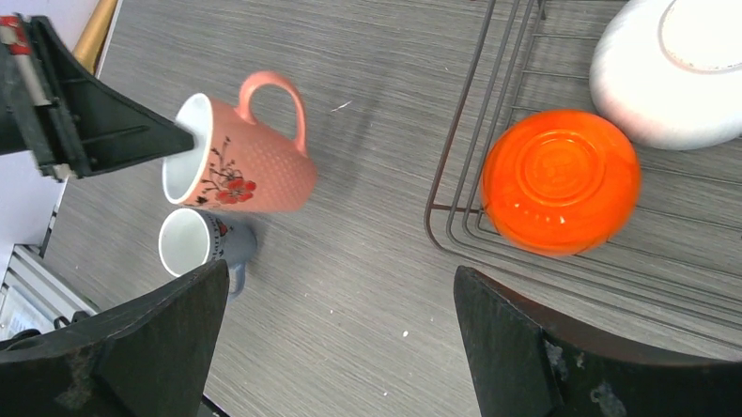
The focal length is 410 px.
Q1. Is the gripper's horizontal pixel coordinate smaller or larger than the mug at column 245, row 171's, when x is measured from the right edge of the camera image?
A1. Smaller.

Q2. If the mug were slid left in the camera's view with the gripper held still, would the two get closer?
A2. No.

